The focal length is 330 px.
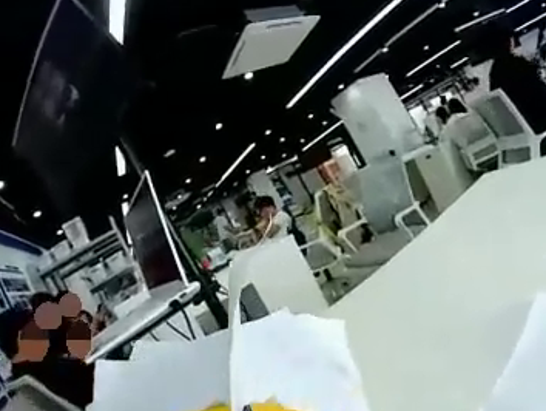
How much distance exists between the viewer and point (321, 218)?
2455 millimetres

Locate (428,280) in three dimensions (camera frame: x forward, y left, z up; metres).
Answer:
(0.452, -0.242, -0.106)

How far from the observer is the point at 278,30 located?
2.917 metres

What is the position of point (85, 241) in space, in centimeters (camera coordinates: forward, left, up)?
(408.8, 267.8, -44.4)

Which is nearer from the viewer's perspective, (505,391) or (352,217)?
(505,391)

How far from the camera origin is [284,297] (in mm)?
1986

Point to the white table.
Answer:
(520, 217)

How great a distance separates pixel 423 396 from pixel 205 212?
471.8 cm

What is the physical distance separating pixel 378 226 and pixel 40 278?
4.570 metres

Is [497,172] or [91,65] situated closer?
[91,65]

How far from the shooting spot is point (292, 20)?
2873 mm

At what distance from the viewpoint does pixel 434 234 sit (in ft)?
2.099

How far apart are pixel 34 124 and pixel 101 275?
4.056 metres

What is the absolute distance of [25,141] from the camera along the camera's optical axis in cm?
78.3

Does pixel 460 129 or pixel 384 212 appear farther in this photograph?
pixel 460 129

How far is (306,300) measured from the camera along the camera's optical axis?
6.716ft

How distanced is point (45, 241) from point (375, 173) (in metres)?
5.086

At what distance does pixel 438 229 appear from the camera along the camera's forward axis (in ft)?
2.137
